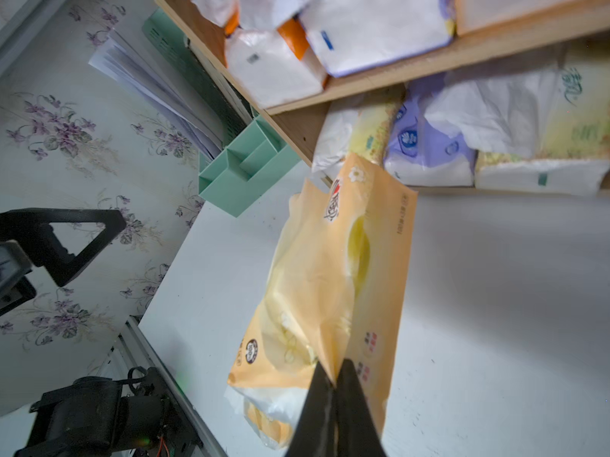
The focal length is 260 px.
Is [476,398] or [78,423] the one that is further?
[78,423]

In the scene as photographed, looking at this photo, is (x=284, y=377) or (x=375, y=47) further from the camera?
(x=375, y=47)

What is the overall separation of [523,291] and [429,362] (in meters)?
0.106

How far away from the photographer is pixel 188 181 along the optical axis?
0.720 meters

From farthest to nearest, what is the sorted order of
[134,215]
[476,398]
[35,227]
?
[134,215] > [35,227] > [476,398]

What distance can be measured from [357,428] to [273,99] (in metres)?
0.262

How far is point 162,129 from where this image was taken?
0.662m

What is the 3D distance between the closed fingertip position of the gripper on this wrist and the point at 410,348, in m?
0.199

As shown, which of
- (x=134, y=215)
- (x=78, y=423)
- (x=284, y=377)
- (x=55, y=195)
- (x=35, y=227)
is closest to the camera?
(x=284, y=377)

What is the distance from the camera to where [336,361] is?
8.5 centimetres

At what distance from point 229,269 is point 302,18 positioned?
0.406m

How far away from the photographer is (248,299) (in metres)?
0.431

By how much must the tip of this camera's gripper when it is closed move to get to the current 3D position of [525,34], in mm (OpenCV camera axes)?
(113, -151, 36)

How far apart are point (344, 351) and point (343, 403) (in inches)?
0.63

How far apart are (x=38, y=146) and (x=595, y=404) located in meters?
0.840

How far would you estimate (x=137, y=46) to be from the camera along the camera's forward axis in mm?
442

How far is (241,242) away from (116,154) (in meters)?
0.359

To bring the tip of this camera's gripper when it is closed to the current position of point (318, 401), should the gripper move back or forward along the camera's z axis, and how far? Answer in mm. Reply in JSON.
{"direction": "back", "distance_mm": 20}

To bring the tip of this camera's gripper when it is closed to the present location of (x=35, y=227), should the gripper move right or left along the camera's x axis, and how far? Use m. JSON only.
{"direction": "left", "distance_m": 0.225}

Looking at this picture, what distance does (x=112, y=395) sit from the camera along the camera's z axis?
37.1 centimetres

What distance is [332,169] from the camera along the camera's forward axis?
350 millimetres

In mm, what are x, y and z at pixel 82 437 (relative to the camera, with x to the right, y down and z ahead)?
(-257, 227, 326)

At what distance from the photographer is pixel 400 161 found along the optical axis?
281 mm

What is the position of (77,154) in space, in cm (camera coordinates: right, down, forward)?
(-46.1, -14.1, 57.1)

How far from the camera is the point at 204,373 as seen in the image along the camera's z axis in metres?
0.422

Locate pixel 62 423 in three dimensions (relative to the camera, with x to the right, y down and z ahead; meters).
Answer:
(-0.279, 0.212, 0.327)

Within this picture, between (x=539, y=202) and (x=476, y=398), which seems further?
(x=539, y=202)
